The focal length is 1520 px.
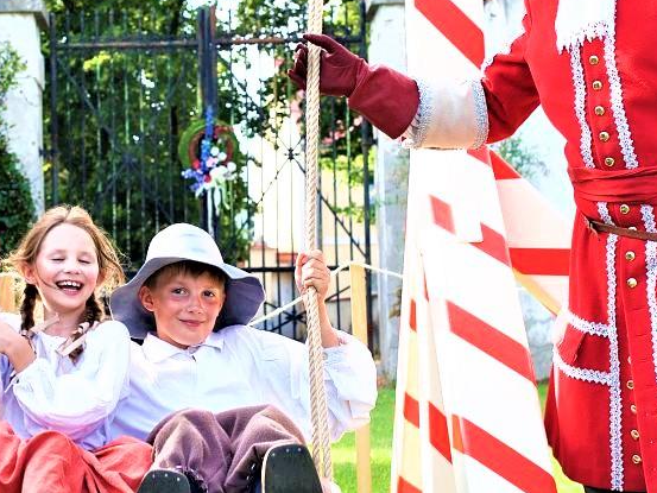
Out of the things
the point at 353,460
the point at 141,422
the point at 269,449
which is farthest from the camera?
the point at 353,460

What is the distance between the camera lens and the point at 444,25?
3312 mm

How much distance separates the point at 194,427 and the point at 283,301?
8.41 m

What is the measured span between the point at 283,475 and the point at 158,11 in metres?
15.3

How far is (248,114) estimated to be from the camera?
33.8ft

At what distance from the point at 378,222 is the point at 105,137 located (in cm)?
206

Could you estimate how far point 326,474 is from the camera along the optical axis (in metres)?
2.82

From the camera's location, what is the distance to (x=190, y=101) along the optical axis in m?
10.3

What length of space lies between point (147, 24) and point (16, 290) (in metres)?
7.02

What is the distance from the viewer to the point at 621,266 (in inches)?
101

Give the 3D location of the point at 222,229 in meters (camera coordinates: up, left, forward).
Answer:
(0.11, 0.71, 10.16)

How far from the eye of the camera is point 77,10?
59.6 feet

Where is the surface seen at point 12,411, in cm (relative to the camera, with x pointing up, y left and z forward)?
(-36, 69, 329)

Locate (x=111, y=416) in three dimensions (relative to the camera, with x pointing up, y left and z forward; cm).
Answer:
(-37, 48, 334)

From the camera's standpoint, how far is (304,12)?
1212cm

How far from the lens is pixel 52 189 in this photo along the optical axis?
9579mm

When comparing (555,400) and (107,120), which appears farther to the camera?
(107,120)

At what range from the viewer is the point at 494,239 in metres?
3.20

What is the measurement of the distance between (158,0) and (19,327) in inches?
586

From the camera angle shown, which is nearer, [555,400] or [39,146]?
[555,400]

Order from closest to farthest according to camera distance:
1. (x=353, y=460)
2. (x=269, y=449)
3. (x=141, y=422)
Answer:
(x=269, y=449) < (x=141, y=422) < (x=353, y=460)

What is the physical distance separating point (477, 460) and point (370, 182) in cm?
733

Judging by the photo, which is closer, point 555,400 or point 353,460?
point 555,400
